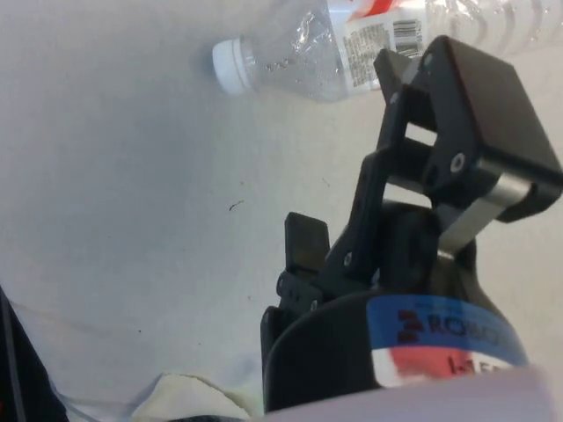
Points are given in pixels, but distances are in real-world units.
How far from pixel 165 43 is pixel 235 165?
0.11 metres

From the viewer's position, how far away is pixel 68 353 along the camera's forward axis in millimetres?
605

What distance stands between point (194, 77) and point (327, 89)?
0.11 metres

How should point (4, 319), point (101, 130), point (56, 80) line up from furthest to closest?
point (4, 319), point (101, 130), point (56, 80)

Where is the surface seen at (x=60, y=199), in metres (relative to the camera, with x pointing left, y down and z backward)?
(0.183, -0.018, -0.441)

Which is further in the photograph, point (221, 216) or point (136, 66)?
point (221, 216)

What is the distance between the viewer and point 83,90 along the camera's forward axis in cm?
37.2

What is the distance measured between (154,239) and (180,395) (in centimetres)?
26.4

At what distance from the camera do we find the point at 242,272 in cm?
50.8

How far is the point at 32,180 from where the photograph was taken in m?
0.43

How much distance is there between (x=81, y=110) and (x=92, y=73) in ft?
0.11

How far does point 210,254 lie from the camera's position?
49.0 centimetres

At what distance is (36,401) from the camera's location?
58.7 cm

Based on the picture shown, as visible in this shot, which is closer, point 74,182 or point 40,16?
point 40,16

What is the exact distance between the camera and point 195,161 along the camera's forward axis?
415 millimetres

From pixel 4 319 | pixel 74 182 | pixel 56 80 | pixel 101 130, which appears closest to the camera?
pixel 56 80

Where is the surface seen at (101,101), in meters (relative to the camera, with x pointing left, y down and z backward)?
(0.127, -0.084, -0.378)

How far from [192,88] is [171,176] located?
0.08 meters

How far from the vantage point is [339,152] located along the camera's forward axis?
16.14 inches

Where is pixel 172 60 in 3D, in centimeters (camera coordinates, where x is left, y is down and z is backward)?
(7.3, -10.6, -35.6)

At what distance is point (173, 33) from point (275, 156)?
0.12m

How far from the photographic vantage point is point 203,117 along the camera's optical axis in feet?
1.27

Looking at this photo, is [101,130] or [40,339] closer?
[101,130]
